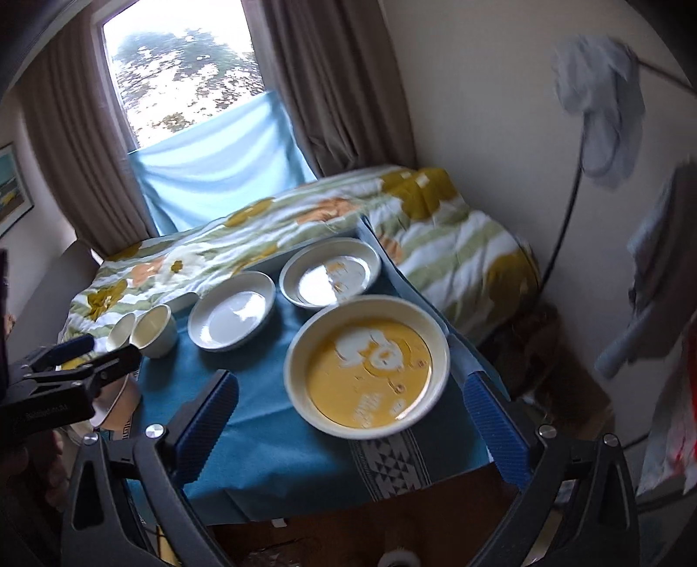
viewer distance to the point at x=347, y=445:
26.5 cm
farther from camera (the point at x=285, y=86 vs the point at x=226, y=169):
the point at x=226, y=169
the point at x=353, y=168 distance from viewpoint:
138.2 cm
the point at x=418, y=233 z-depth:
82.9 cm
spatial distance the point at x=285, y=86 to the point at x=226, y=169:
59.1 cm
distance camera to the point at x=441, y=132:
102.1 cm
